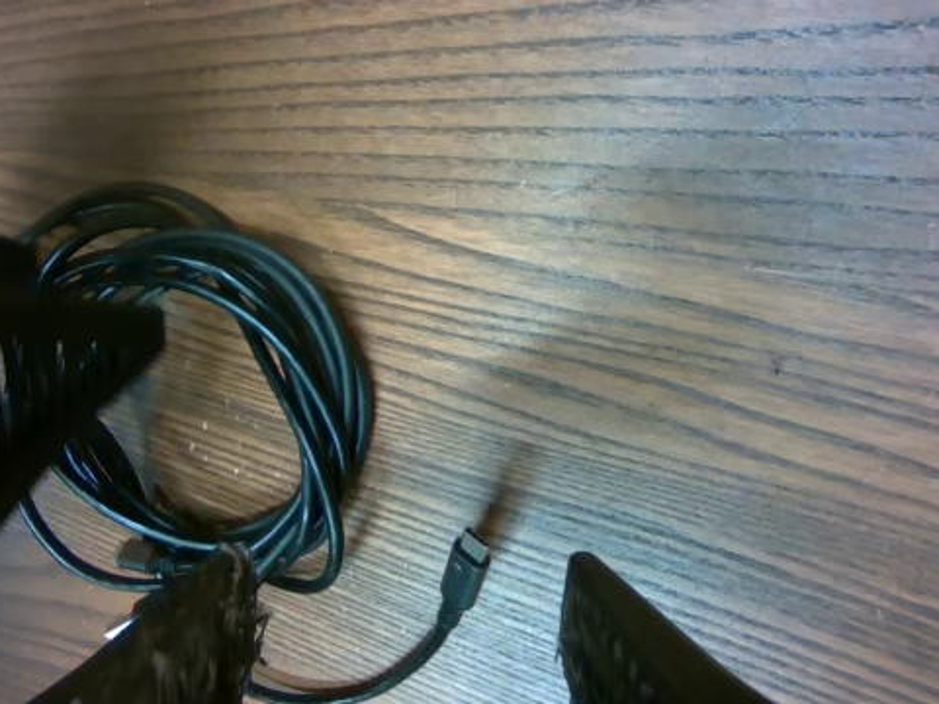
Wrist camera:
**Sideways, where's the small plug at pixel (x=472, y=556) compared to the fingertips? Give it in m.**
Right: 0.015 metres.

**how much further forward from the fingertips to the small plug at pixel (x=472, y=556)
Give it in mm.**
76 millimetres.

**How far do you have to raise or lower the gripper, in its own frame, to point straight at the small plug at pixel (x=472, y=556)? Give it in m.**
Down: 0.065 metres.

